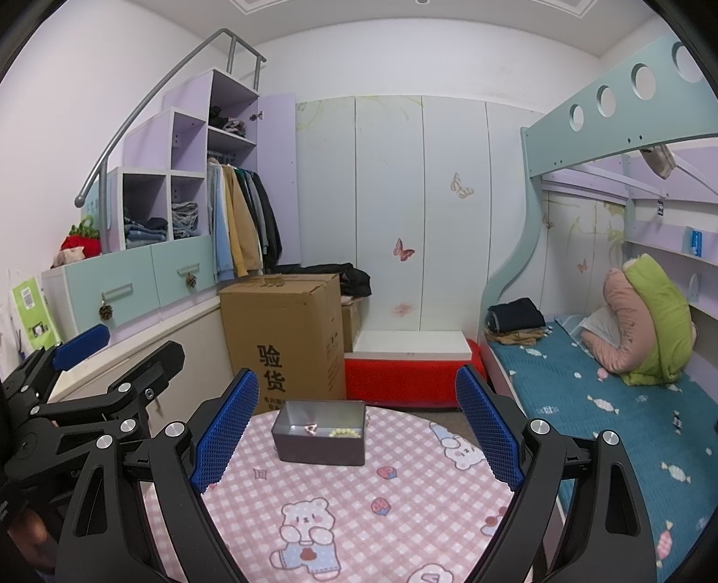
Prompt: Say the depth of pixel 445,139. I need it in metres.
Response: 1.42 m.

Prompt: Roughly how far is pixel 206,241 from pixel 414,149 in the actual scene? I need it in metres.
Response: 1.23 m.

Prompt: Camera-to-pixel 286,297 range? I need it in metres.
Response: 1.00 m.

Prompt: Tell me the distance from the camera to pixel 206,241. I need it in metres.
Response: 1.12 m.

Prompt: Please compare pixel 583,198 and pixel 542,403 and say which is nearer to the camera.
Response: Pixel 542,403.

